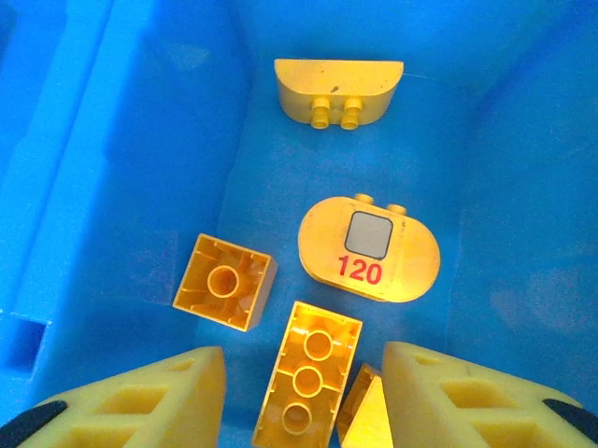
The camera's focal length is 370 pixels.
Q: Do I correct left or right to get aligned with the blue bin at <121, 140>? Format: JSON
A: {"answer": "left"}
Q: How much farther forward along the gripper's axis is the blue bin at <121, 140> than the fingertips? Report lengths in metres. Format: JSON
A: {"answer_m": 0.027}
